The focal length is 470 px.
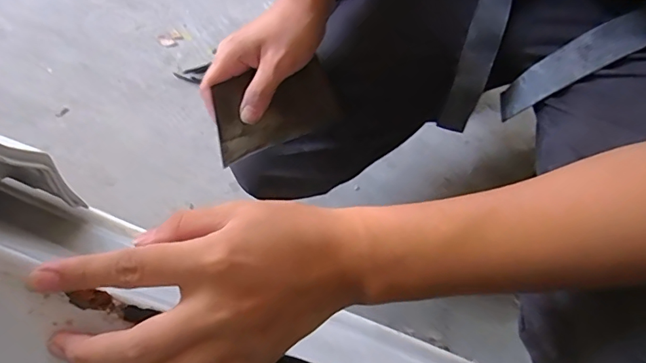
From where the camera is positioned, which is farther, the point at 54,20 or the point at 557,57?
the point at 54,20

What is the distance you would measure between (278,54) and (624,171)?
26.7 cm

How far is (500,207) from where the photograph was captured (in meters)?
0.262

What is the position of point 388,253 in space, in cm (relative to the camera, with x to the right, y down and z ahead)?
(3.6, 4.0, 26.1)

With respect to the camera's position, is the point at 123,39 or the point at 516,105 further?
the point at 123,39

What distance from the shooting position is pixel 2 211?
1.348 ft

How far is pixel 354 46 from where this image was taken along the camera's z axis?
46.7 centimetres

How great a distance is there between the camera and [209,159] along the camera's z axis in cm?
76.9

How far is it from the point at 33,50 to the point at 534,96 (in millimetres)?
849

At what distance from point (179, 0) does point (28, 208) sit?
577 mm

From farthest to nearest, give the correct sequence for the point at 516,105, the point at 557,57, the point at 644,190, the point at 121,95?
the point at 121,95 > the point at 516,105 > the point at 557,57 > the point at 644,190

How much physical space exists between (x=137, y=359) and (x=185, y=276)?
0.043 metres

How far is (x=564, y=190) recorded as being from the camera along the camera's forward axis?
0.856 ft

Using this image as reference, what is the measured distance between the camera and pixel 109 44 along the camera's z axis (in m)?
0.858

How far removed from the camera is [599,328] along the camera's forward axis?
0.291 m

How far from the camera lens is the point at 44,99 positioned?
82.0 centimetres

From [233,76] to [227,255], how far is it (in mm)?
223

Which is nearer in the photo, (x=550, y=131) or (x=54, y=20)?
(x=550, y=131)

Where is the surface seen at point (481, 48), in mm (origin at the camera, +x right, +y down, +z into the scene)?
(153, -128, 453)

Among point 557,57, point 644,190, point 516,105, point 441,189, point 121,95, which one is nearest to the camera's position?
point 644,190

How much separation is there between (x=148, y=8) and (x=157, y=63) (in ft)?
0.412

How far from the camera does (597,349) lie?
0.945 feet

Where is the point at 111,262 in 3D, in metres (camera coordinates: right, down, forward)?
(-0.105, 0.040, 0.232)
